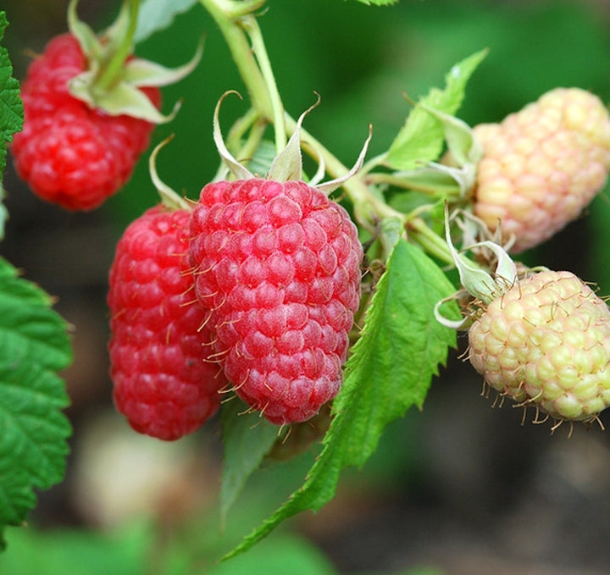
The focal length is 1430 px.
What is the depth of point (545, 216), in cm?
18.3
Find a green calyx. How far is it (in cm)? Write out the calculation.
Location: (285, 157)
Edge pixels: (213, 138), (354, 174)
Span in the image = √((354 - 213)² + (174 - 138)²) = 146 px
True span ≈ 1.6 cm
Depth = focal length × true span / span in the image = 1430 × 1.6 / 146 = 15.7 cm
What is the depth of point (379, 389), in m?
0.173
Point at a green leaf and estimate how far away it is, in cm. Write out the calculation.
Location: (377, 377)
Edge pixels: (227, 557), (435, 265)
Span in the image = √((435 - 227)² + (557 - 265)²) = 359 px
True span ≈ 4.3 cm
Depth = focal length × true span / span in the image = 1430 × 4.3 / 359 = 17.1 cm
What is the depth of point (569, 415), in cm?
15.1
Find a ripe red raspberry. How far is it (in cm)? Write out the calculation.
Location: (277, 290)
Edge pixels: (257, 179), (301, 421)
Span in the image = √((301 - 257)² + (421 - 179)²) = 246 px
True span ≈ 2.6 cm
Depth = focal length × true span / span in the image = 1430 × 2.6 / 246 = 15.1 cm
